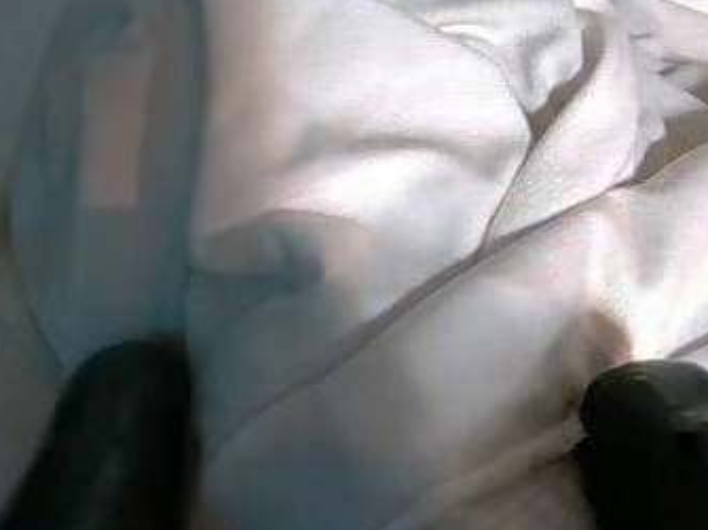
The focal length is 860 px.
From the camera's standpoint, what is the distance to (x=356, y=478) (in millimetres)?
75

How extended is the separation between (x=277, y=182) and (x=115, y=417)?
1.24 inches

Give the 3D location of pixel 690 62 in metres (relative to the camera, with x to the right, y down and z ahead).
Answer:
(0.059, -0.036, 0.157)

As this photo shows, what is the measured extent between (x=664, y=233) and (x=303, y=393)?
0.178ft

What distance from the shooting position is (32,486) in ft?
0.224

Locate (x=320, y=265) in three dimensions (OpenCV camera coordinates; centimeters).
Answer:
(-0.4, 0.0, 8.8)

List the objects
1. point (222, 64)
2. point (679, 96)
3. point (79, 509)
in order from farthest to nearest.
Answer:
point (679, 96), point (222, 64), point (79, 509)

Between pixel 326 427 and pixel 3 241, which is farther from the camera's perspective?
pixel 3 241

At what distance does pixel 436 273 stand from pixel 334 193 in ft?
0.046

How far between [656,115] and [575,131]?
28 millimetres

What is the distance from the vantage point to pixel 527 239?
0.100 meters

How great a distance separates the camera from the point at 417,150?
102 mm

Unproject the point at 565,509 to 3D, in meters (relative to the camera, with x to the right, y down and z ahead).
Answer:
(0.021, 0.024, 0.084)

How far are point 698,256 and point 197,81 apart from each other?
0.066 m

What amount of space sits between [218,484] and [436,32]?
65mm

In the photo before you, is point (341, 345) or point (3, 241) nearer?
point (341, 345)

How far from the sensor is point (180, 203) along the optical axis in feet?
0.323

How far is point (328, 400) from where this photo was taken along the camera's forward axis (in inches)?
3.11

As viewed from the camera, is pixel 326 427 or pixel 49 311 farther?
pixel 49 311

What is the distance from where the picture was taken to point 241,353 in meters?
0.087

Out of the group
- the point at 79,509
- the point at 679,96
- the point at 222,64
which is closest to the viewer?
the point at 79,509

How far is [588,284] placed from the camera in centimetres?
9.8

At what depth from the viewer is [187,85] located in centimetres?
10.2
